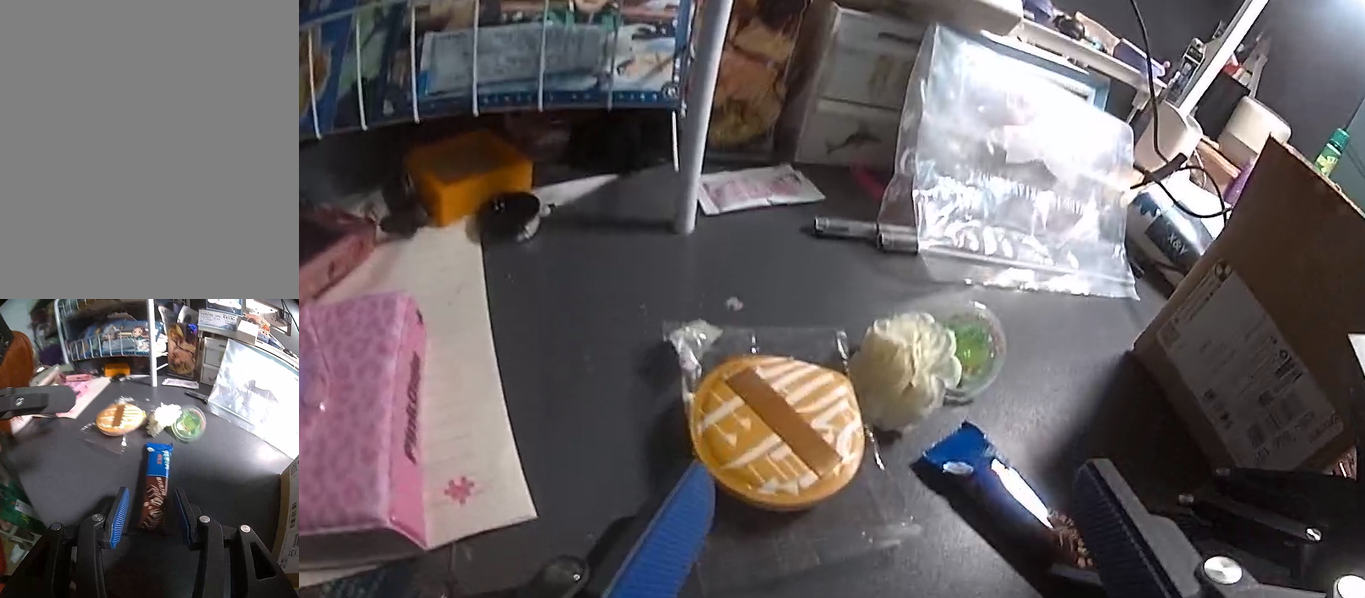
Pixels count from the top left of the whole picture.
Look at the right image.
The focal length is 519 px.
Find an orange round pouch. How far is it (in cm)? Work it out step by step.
Position in the image: (778, 428)
Edges: (690, 432), (864, 432)
Span in the image = 864 - 690 = 174 px
Real span ~ 6.8 cm
Depth = focal length * real span / span in the image = 519 * 6.8 / 174 = 20.3 cm
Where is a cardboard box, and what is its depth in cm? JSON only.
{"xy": [1310, 327], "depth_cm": 21.5}
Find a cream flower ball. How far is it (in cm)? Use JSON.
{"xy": [909, 365], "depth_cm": 22.2}
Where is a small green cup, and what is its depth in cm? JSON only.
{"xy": [980, 348], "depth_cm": 25.4}
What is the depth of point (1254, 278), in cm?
24.8
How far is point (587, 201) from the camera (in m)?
0.273
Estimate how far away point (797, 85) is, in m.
0.336
